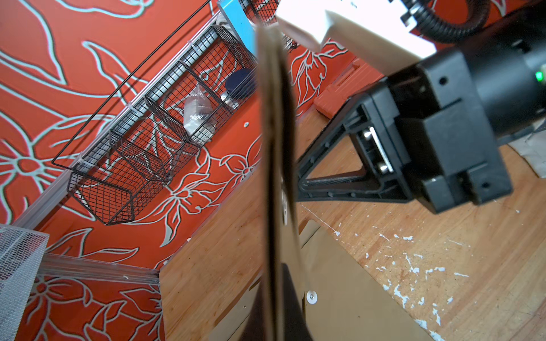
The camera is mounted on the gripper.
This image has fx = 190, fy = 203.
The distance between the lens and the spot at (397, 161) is 10.8 centimeters.
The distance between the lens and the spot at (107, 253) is 55.8 centimeters.
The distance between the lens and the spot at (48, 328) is 42.9 centimeters.
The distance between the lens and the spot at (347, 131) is 11.3 centimeters.
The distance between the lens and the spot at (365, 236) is 43.3 centimeters.
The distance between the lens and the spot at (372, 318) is 36.2 centimeters.
